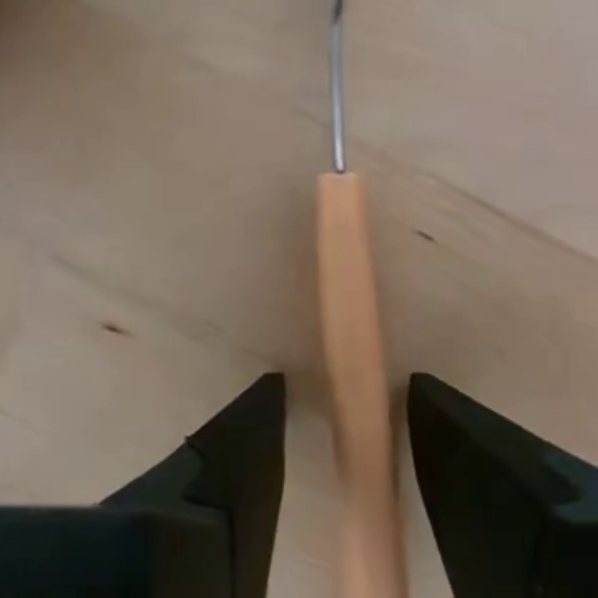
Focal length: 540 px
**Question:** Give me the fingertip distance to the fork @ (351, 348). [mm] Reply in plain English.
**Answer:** Distance from the claw tips to the fork @ (351, 348) is estimated at 19 millimeters.

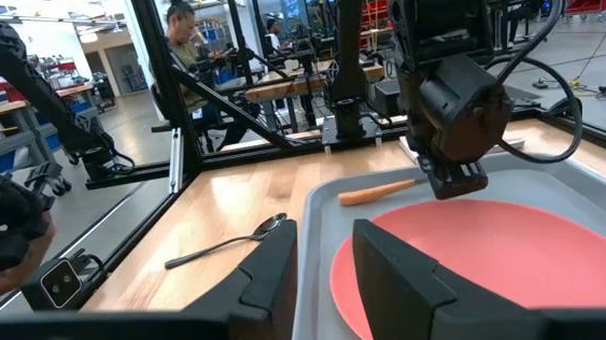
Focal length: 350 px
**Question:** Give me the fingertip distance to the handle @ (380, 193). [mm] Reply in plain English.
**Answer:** Distance from the claw tips to the handle @ (380, 193) is estimated at 418 millimeters.

